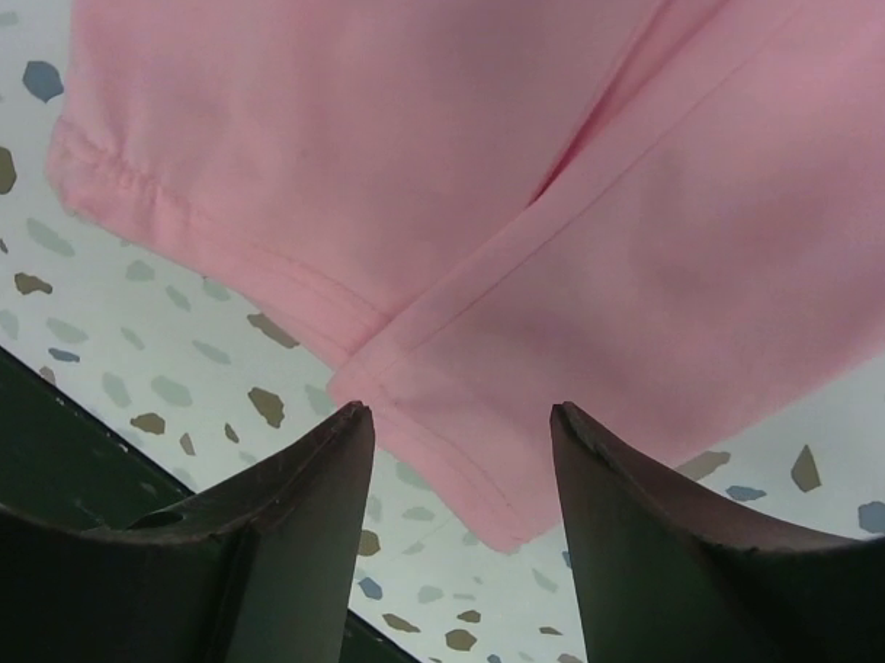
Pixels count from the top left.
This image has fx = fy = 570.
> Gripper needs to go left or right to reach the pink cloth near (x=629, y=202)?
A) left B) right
B)
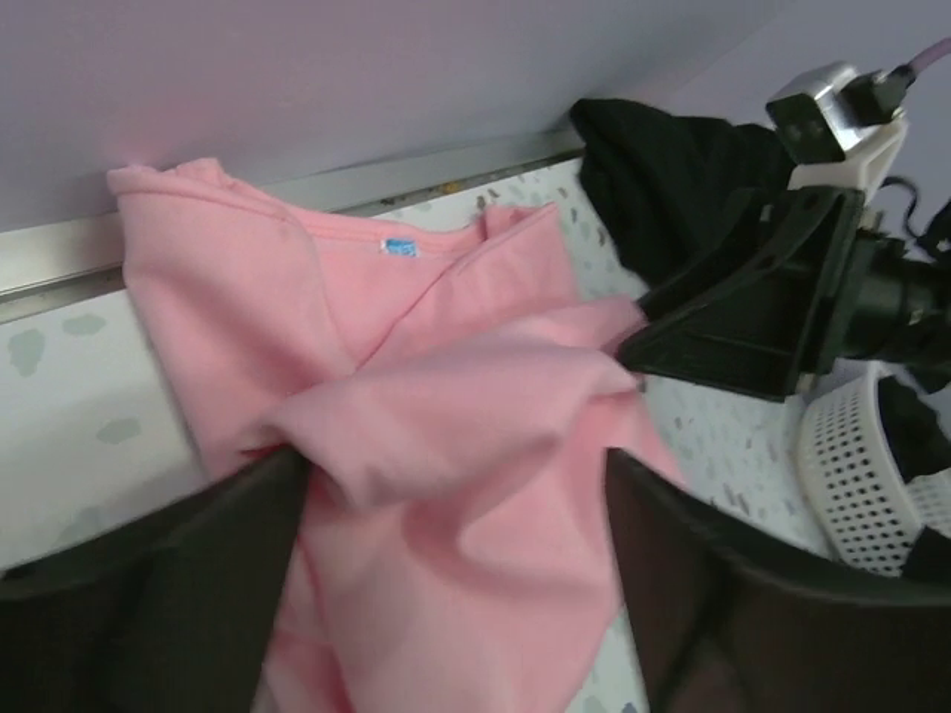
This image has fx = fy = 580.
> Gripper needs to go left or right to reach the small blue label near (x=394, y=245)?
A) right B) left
B)
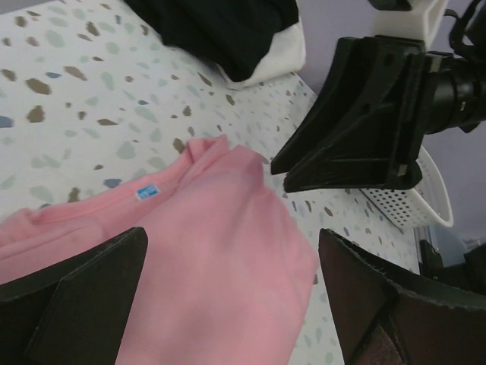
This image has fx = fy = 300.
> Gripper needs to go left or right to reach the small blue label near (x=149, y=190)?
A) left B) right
A)
